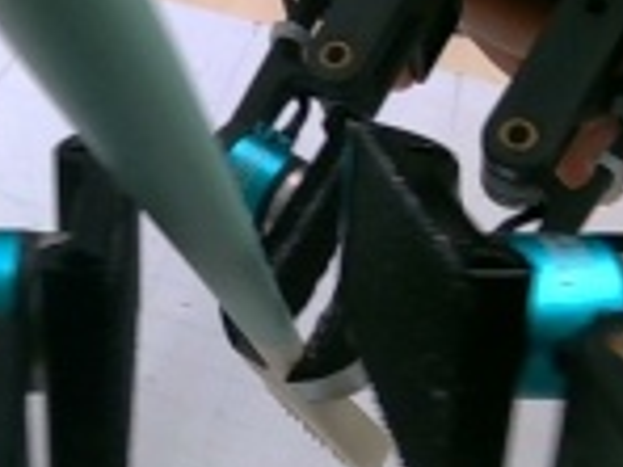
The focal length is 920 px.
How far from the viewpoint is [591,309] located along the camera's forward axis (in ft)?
0.266

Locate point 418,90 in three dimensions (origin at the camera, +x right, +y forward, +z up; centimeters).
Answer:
(6.1, 55.2, 8.5)

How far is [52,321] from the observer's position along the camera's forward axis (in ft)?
0.261

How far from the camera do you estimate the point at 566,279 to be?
0.270 ft

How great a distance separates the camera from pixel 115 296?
0.081 m

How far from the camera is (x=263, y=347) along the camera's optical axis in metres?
0.138

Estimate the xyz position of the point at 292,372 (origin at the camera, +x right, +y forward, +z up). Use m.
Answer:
(-0.003, 0.140, -0.021)

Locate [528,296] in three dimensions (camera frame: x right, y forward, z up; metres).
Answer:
(0.017, 0.080, -0.005)

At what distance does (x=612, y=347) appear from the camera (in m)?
0.074

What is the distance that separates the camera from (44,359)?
8.1 centimetres

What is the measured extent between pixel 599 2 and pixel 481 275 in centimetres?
8.3

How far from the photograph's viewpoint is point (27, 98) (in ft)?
1.607

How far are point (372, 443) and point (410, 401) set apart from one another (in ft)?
0.182

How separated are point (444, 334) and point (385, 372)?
0.63 inches

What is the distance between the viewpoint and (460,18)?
0.200 metres
